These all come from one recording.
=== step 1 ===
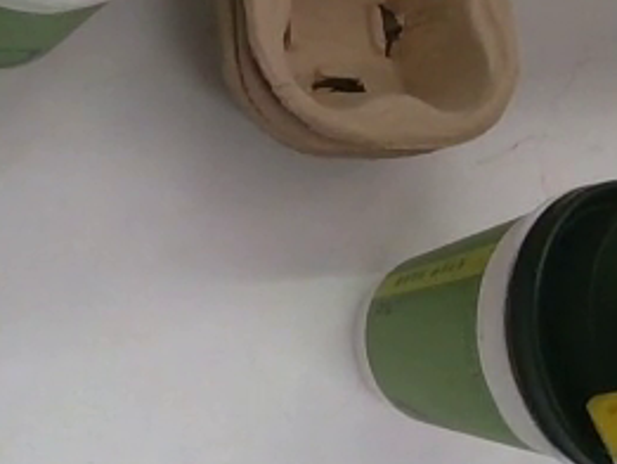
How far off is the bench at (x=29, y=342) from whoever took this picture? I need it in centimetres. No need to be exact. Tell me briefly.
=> About 31 cm from the camera.
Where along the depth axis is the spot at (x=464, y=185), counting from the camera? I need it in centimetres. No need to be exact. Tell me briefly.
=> Estimated at 40 cm.
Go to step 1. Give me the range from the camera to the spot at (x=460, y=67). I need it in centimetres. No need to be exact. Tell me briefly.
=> The spot at (x=460, y=67) sits about 34 cm away.
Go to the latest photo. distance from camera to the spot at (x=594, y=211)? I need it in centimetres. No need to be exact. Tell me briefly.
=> 26 cm or so.
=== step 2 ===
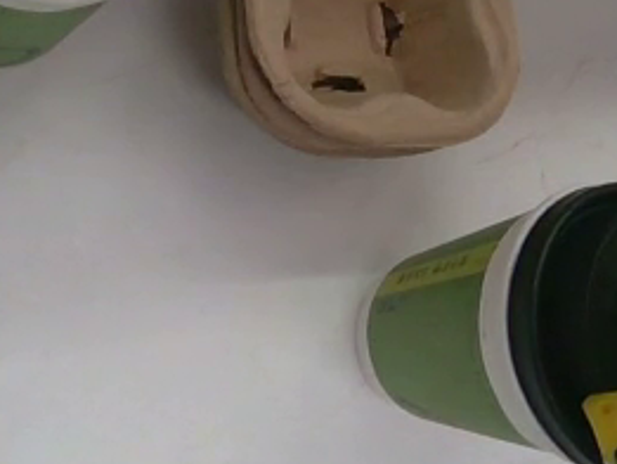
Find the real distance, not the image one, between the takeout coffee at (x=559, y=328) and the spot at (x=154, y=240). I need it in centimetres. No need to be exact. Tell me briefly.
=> Around 15 cm, point to point.
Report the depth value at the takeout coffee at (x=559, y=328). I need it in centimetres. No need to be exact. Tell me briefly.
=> Roughly 26 cm from the viewpoint.
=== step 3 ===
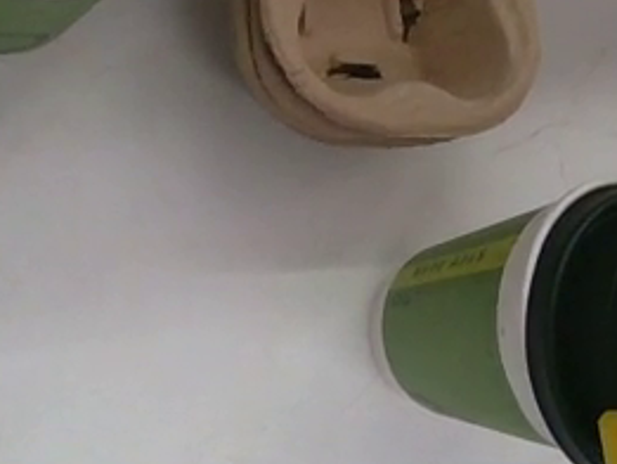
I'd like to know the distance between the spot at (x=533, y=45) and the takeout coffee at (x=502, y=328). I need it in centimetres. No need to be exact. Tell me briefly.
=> 11 cm
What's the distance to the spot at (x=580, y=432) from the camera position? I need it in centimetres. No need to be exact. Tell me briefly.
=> That's 25 cm.
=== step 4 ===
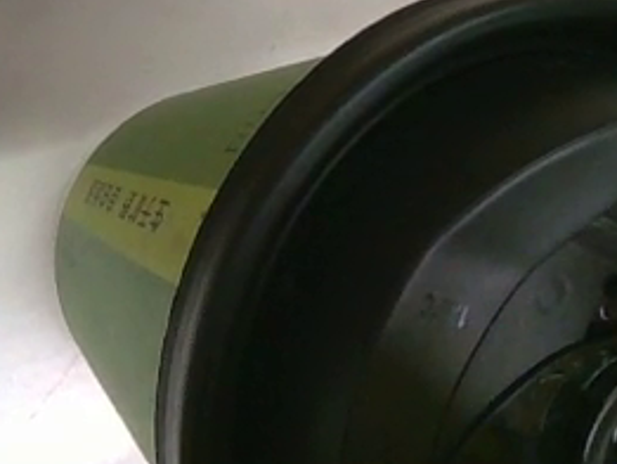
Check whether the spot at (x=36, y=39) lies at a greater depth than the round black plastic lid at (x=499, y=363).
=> Yes.
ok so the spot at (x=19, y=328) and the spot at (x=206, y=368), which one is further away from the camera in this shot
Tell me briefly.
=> I'd go with the spot at (x=19, y=328).
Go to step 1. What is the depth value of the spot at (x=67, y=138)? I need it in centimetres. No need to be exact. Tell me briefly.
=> Estimated at 33 cm.
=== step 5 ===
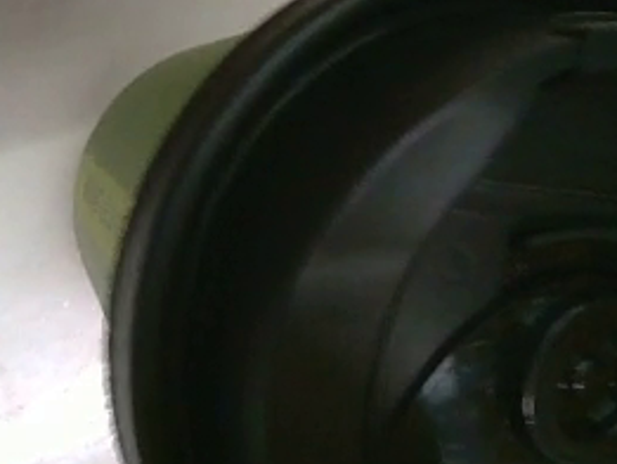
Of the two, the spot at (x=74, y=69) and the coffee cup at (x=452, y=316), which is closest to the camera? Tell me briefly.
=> The coffee cup at (x=452, y=316).
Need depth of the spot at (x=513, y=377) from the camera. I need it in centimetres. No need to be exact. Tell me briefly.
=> It's about 9 cm away.
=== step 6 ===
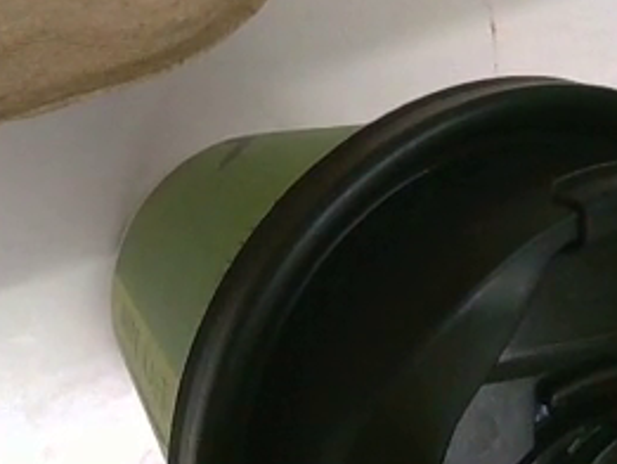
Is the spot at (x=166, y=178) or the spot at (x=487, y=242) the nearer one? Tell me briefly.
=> That would be the spot at (x=487, y=242).
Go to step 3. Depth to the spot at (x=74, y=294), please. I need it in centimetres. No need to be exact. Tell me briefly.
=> Somewhere near 31 cm.
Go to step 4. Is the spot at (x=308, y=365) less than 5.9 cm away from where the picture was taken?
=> No.
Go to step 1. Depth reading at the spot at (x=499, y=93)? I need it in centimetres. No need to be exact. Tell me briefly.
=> Roughly 33 cm.
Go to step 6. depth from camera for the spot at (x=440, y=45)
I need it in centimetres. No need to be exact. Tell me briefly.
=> 22 cm.
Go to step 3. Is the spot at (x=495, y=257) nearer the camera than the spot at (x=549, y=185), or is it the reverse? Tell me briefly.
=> The spot at (x=495, y=257) sits closer.
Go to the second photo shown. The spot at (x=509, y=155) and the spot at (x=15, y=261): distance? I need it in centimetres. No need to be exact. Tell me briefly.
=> 22 cm
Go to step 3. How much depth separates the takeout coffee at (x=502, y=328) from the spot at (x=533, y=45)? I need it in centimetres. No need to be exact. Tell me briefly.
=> 6 cm behind.
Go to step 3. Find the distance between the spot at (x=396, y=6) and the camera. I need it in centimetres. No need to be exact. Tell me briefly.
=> 35 cm from the camera.
